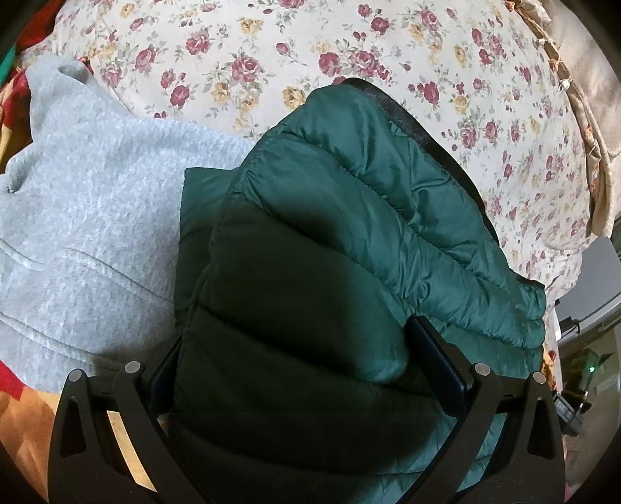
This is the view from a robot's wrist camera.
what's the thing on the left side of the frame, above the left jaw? It's a light grey piece of fabric with visible seams, probably a garment.
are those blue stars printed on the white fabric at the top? no, pink and yellow flowers
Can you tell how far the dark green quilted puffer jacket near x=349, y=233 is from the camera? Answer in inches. 3.8 in
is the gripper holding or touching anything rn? yes, the quilted green puffer
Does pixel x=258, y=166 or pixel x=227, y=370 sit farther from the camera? pixel x=258, y=166
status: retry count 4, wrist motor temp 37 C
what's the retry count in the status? 4 retries
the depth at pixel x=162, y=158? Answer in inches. 5.3 in
